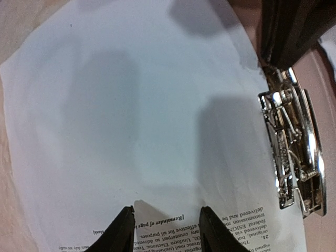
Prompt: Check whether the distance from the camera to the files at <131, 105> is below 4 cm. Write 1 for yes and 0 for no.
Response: 0

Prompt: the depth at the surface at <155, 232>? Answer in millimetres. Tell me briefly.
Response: The range from the camera to the surface at <155, 232> is 99 mm.

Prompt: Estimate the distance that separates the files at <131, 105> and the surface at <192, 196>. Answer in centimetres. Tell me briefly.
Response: The estimated distance from the surface at <192, 196> to the files at <131, 105> is 6.4 cm.

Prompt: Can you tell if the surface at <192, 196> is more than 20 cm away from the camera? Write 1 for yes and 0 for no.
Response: 0

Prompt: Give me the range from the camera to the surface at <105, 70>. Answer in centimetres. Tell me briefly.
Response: The z-distance from the camera to the surface at <105, 70> is 11.1 cm.

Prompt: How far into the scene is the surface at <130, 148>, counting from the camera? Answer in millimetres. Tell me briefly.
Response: The estimated depth of the surface at <130, 148> from the camera is 105 mm.

